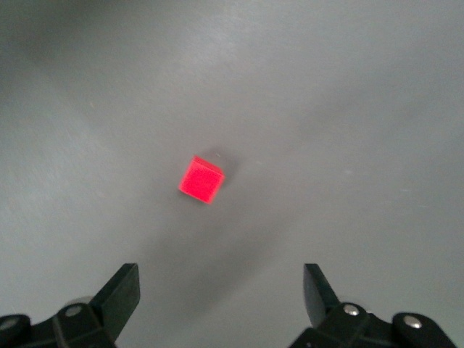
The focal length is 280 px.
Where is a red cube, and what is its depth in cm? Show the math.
Position in the image: (204, 177)
Edges: (185, 171), (219, 188)
Size in pixels = √((219 - 185)² + (188 - 171)²) = 38 px
Actual size ≈ 3.8 cm
Distance = focal length × actual size / size in pixels = 280 × 3.8 / 38 = 28.0 cm
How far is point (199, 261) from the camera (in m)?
0.344
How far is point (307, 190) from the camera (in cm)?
34.0
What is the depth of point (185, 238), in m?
0.336
